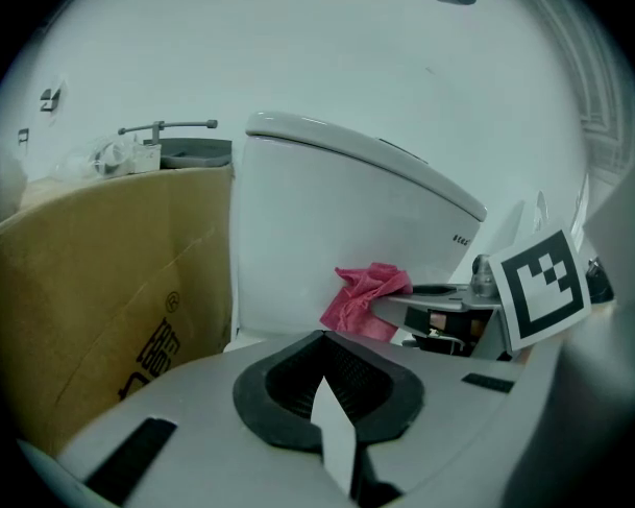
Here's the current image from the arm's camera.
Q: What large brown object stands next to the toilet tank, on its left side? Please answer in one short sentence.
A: A cardboard box stands next to the toilet tank.
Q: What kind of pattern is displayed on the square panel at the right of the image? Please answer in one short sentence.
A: The panel displays a blocky black-and-white marker pattern.
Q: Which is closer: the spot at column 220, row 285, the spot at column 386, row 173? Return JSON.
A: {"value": "spot at column 386, row 173"}
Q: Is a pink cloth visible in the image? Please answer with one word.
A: Yes
